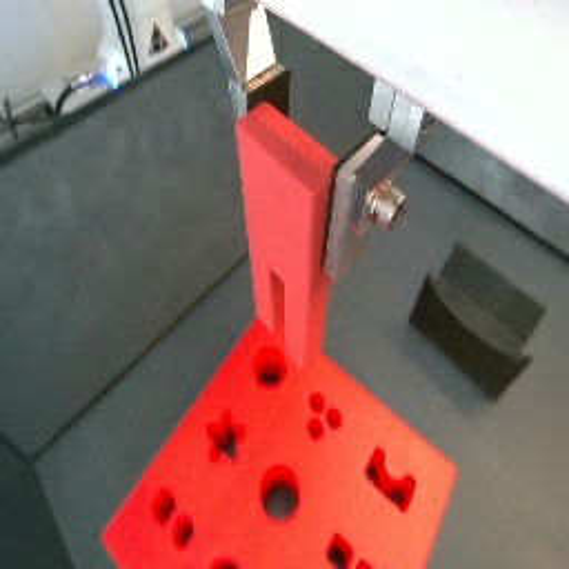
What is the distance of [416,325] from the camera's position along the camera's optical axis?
0.445m

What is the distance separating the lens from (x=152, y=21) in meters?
0.550

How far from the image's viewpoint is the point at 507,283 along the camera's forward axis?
43.7 centimetres

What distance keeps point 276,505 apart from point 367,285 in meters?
0.247

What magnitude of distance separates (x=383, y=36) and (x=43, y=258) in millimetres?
410

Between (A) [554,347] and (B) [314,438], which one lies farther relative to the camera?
(A) [554,347]

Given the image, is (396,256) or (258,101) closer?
(258,101)

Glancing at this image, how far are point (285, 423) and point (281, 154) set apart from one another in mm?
262

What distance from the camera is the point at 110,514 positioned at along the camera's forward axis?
354 millimetres

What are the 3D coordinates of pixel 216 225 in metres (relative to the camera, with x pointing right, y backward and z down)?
(-0.083, -0.475, -0.063)

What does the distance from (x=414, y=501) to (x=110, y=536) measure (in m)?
0.270

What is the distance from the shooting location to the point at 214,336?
448mm

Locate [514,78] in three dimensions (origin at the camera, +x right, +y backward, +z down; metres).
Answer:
(0.042, -0.062, -0.028)

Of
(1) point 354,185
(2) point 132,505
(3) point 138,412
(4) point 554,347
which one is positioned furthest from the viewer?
(4) point 554,347

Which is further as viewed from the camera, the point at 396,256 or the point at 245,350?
the point at 396,256

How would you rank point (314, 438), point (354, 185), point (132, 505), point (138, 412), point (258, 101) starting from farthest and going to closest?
1. point (138, 412)
2. point (314, 438)
3. point (132, 505)
4. point (258, 101)
5. point (354, 185)

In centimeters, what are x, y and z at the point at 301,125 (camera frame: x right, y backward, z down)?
(3.6, -53.7, -18.7)

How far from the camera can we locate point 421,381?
16.42 inches

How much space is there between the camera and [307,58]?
21.18 inches

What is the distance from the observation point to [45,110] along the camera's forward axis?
724mm

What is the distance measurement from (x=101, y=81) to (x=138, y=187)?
1.001 ft

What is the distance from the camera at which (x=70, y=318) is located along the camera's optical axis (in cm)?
39.0

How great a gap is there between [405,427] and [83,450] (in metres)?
0.346
